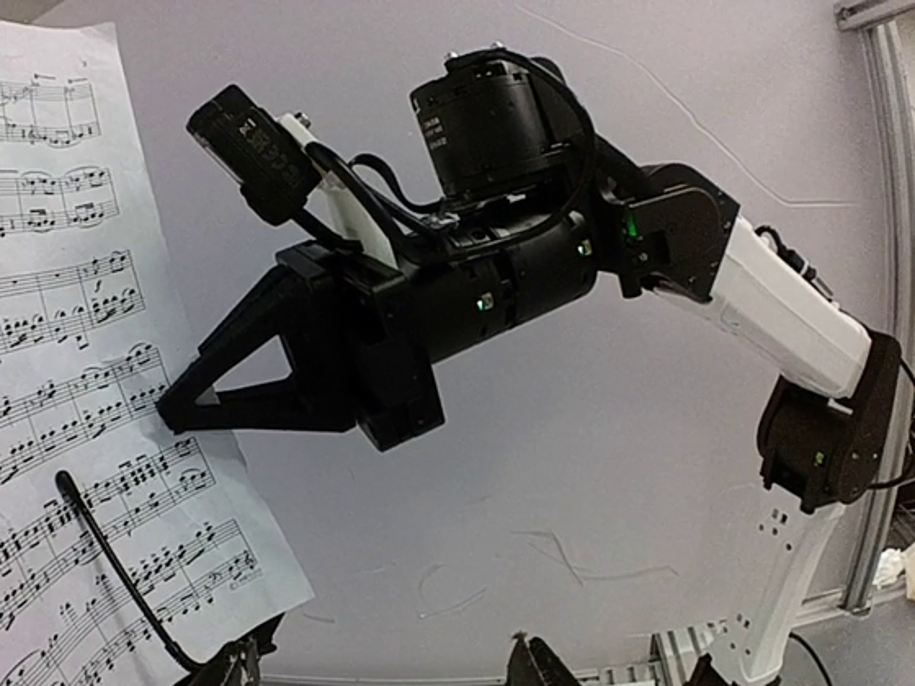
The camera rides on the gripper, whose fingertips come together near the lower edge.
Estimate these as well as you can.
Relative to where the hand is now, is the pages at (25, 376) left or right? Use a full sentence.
For alignment with the pages at (25, 376), the direction of travel is left.
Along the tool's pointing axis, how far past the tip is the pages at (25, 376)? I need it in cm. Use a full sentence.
Counting only the direction the gripper points, the pages at (25, 376) are ahead of the jaw tips by 9.5 cm.
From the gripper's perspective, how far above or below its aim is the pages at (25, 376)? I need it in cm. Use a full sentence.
In the gripper's own frame, the pages at (25, 376)'s up/down displacement from the approach line is 1.6 cm up.
